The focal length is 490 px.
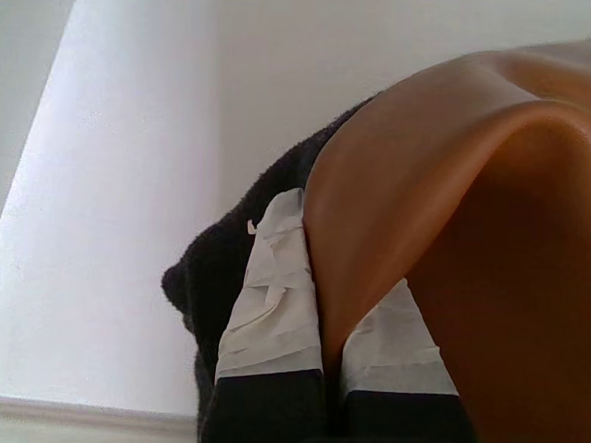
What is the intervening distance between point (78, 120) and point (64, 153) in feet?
0.09

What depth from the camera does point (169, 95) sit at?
1.152 ft

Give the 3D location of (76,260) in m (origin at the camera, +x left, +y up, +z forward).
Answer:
(0.144, -0.026, 0.312)

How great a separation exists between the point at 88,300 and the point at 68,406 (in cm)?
6.5

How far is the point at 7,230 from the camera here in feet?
1.00

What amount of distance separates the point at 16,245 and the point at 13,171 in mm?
49

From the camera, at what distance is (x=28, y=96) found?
0.31m

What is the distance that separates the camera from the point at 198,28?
36.8 cm

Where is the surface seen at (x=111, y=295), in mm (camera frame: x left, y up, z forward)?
(120, -48, 309)

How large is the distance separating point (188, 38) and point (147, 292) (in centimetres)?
19.3

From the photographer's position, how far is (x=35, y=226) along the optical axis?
1.021 ft

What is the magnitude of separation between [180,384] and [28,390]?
9.2 cm

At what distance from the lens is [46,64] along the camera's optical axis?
12.85 inches

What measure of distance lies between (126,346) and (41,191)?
119 mm

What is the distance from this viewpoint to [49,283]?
1.000 ft

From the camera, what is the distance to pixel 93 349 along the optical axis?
0.973 ft

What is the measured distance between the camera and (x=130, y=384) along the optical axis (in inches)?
11.47

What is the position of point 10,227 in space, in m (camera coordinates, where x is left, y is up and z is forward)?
(0.187, -0.004, 0.307)
